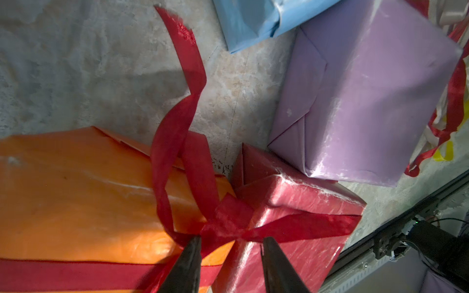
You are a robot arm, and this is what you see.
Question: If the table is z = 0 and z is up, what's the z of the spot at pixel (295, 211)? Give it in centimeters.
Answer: 7.5 centimetres.

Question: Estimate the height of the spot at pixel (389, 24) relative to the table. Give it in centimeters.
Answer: 8.0 centimetres.

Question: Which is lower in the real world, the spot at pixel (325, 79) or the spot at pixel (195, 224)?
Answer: The spot at pixel (325, 79).

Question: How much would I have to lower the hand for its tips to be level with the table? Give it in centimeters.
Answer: 10.3 centimetres.

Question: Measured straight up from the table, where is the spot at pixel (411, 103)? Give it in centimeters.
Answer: 8.0 centimetres.

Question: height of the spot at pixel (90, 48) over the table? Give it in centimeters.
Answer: 0.0 centimetres.

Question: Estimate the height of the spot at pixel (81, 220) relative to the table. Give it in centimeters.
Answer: 8.2 centimetres.

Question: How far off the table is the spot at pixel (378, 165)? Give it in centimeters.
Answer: 7.8 centimetres.

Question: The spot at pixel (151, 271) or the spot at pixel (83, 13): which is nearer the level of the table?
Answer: The spot at pixel (83, 13).

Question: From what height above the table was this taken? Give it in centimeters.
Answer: 17.4 centimetres.

